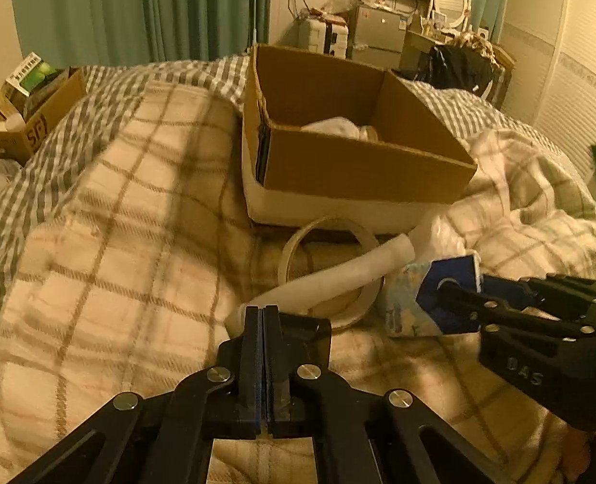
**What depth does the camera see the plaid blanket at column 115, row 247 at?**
~182 mm

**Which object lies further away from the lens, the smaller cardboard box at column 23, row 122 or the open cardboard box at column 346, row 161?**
the smaller cardboard box

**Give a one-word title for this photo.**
Robotics

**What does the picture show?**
A black robotic gripper faces a bed covered in checked fabric, with an open cardboard box, a pale tube, a ring and a blue packet on it, while another black gripper reaches in from the right.

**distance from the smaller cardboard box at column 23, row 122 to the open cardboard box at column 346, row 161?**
~456 mm

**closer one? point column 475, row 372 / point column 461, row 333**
point column 475, row 372

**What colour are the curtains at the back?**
Green-blue

